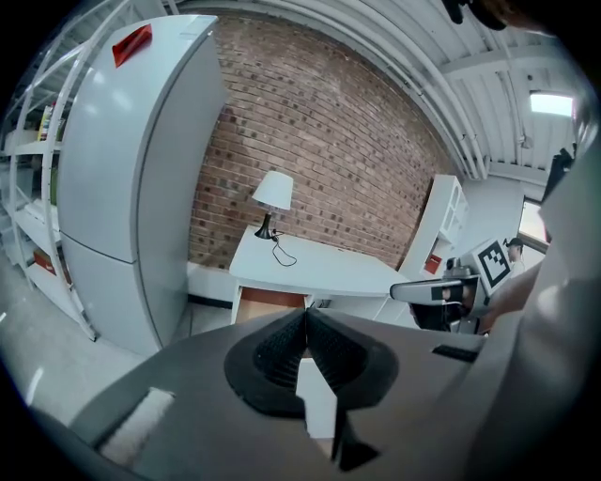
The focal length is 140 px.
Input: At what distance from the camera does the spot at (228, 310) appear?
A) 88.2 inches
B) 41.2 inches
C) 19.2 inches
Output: B)
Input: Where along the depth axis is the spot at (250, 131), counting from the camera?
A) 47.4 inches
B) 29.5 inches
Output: B)
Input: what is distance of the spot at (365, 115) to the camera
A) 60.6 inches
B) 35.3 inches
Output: B)
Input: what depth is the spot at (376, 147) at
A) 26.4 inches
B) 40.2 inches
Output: B)
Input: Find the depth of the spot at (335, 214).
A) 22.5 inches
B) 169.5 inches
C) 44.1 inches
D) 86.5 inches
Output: C)
